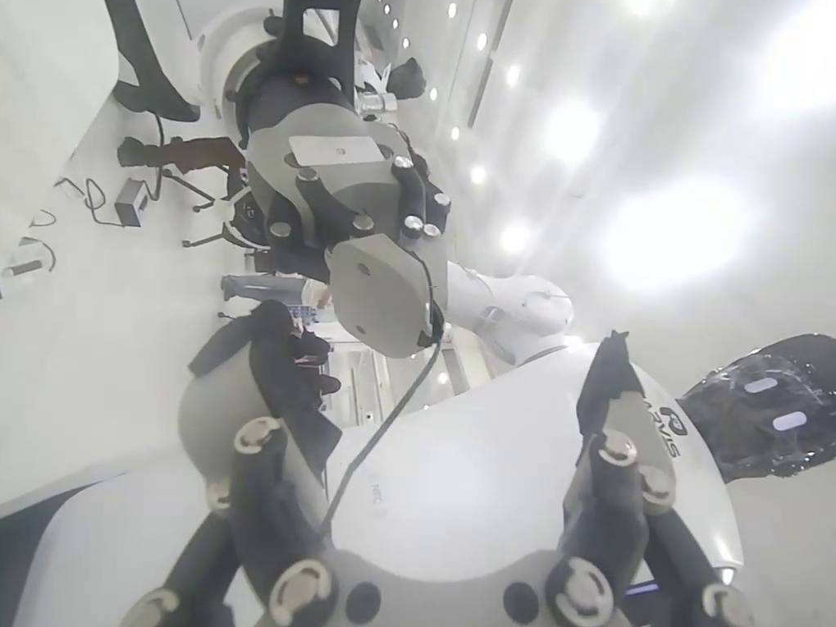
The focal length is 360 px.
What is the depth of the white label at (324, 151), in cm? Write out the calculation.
Physical span ≈ 3.8 cm
Edge pixels: (292, 151), (380, 151)
Apparent span = 380 - 292 = 88 px
Depth = focal length * physical span / apparent span = 360 * 3.8 / 88 = 15.5 cm
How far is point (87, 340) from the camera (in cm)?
165.3
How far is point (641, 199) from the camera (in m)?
3.927
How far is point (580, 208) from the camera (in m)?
4.503
